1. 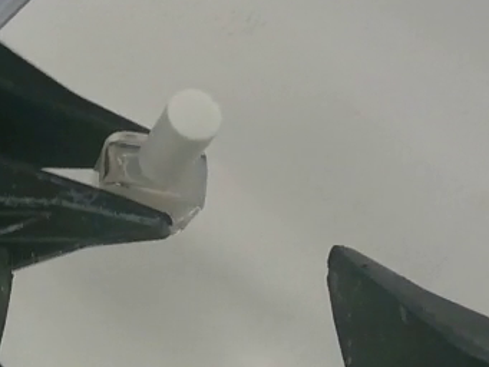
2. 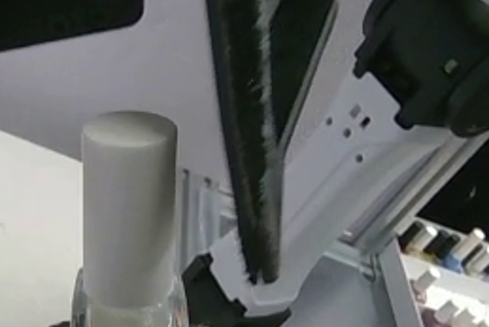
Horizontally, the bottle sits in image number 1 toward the left.
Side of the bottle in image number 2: left.
